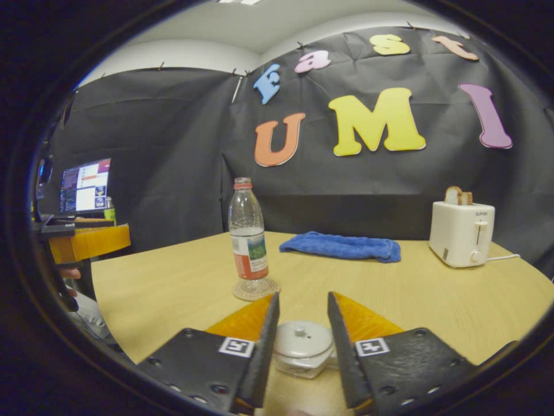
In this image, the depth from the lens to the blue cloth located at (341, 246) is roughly 50.4 cm.
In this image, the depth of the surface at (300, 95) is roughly 81.1 cm.
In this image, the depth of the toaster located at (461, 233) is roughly 23.9 cm.
